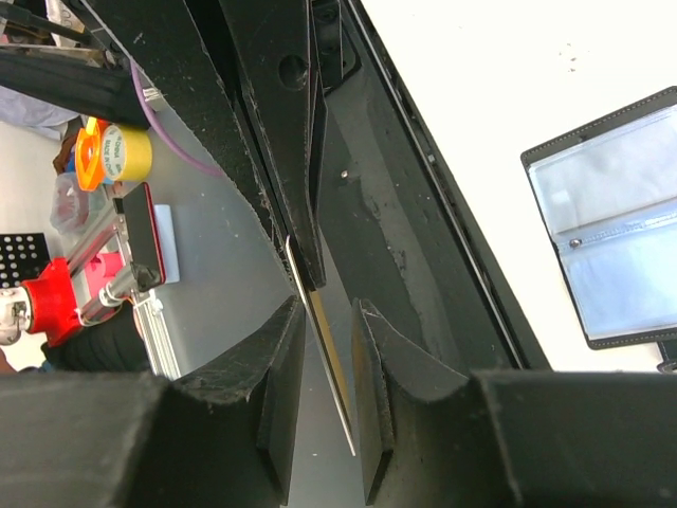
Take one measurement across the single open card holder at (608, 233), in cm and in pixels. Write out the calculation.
Real size ≈ 16.4 cm
Opposite edges: (599, 120), (599, 347)
Apparent size = 347 − 120 = 227 px
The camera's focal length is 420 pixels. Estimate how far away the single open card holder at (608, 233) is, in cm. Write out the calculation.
Depth = focal length × real size ÷ apparent size = 420 × 16.4 ÷ 227 = 30.3 cm
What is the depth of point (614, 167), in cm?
29.1
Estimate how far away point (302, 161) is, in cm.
12.6
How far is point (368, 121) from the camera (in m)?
0.41
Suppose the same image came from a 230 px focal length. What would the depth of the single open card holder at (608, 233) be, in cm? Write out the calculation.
Depth = focal length × real size ÷ apparent size = 230 × 16.4 ÷ 227 = 16.6 cm
